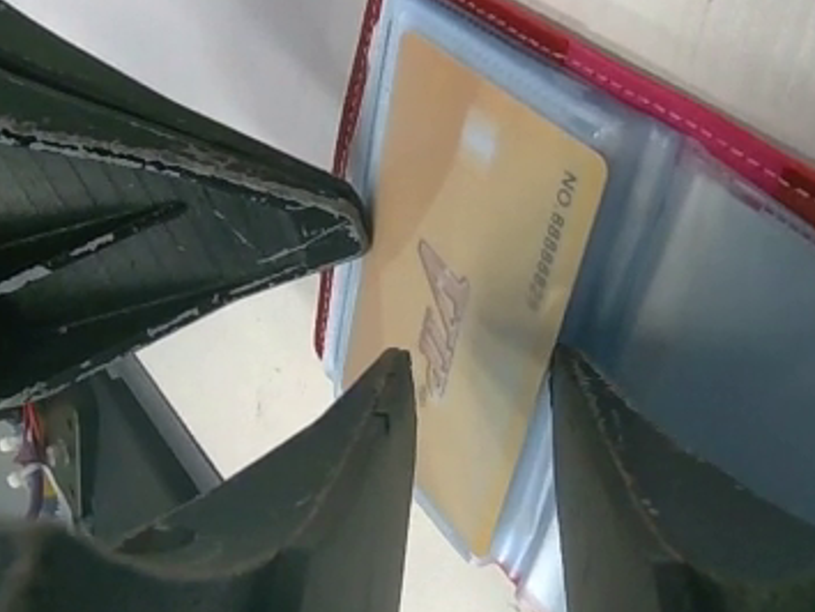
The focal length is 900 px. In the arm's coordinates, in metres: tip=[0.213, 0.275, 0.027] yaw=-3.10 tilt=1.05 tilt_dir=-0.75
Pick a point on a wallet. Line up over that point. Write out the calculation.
Wallet: at (800, 332)
Spot straight below the gripper: (522, 357)
Error right in the image ≈ 0.047 m
Error up in the image ≈ 0.013 m
Image right, in the arm's axes = (cos(yaw), sin(yaw)) = (cos(-3.10), sin(-3.10)) = (-0.999, -0.042)
Image up, in the arm's axes = (-sin(yaw), cos(yaw)) = (0.042, -0.999)
Move = error right × image right + error up × image up = 0.047 × (-0.999, -0.042) + 0.013 × (0.042, -0.999) = (-0.046, -0.015) m
Goal = tip + move = (0.213, 0.275) + (-0.046, -0.015) = (0.167, 0.260) m
Distance to move = √((-0.046)² + (-0.015)²) = 0.048 m
Already lined up (within 0.02 m)? 0.048 ≥ 0.02, so no
